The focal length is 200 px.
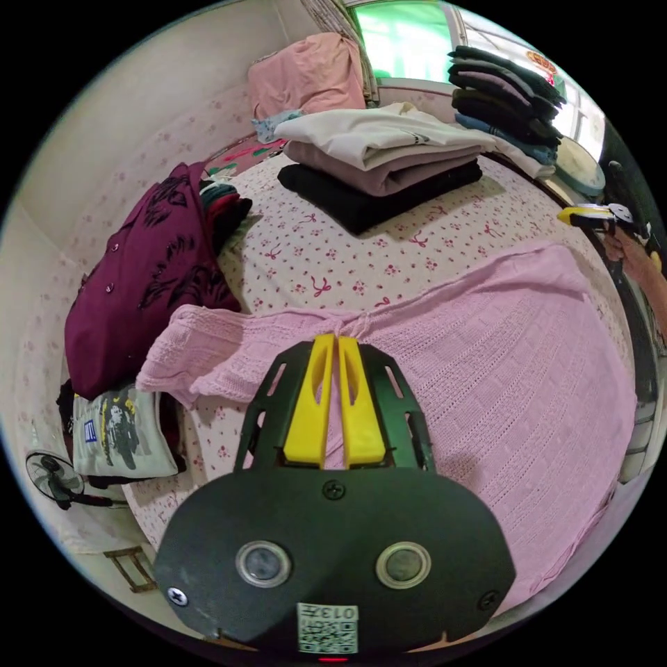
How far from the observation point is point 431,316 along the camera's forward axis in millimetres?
193

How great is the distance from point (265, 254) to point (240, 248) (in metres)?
0.064

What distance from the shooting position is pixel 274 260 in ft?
0.855

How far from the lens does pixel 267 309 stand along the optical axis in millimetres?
235

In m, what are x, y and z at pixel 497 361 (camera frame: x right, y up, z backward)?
(0.168, -0.024, -0.162)

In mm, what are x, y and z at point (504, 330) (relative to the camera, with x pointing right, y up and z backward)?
(188, 9, -171)

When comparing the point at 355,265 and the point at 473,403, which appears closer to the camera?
the point at 473,403

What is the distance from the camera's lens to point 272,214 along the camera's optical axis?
307 mm

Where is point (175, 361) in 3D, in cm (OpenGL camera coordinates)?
(-16.0, -2.3, -15.4)

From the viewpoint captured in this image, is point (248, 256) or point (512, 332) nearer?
point (512, 332)

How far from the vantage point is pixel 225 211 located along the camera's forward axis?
25.4 centimetres

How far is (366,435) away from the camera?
0.067 m

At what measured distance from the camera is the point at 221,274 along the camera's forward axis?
219 mm

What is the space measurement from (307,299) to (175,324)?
0.484 feet

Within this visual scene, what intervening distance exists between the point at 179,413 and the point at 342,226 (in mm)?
352

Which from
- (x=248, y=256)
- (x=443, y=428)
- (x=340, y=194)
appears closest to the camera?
(x=443, y=428)

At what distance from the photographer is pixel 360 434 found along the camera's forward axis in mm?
68

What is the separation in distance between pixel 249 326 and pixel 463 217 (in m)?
0.350

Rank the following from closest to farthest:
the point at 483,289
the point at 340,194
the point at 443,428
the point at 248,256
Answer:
the point at 443,428
the point at 483,289
the point at 340,194
the point at 248,256

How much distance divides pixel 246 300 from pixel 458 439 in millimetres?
292

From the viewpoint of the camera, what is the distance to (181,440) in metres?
0.192

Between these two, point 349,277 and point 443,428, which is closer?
point 443,428

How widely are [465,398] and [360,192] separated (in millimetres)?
270
